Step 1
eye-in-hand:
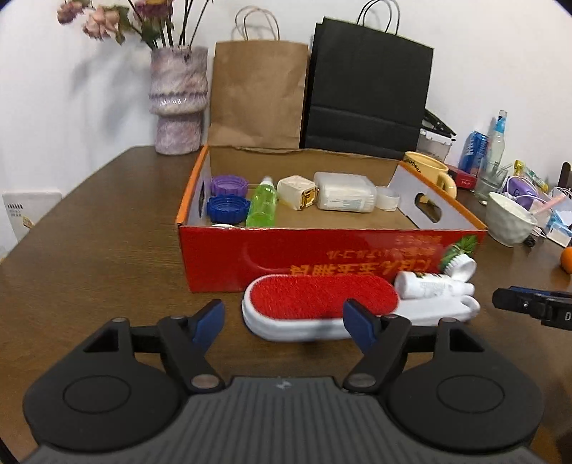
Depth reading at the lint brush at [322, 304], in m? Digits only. 0.194
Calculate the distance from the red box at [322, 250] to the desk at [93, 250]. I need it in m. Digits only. 0.251
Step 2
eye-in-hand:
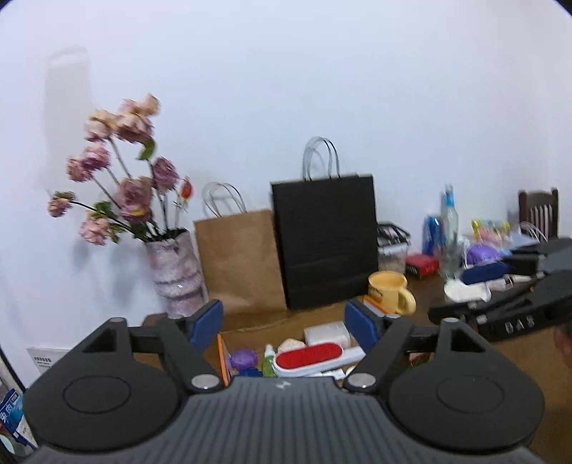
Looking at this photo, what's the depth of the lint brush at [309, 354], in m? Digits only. 0.428
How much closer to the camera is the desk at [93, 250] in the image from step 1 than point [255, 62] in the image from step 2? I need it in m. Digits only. 0.372
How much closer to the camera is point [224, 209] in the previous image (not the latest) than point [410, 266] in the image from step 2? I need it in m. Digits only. 0.448
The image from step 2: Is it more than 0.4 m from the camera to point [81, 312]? yes
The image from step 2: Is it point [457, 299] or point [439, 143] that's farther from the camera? point [439, 143]
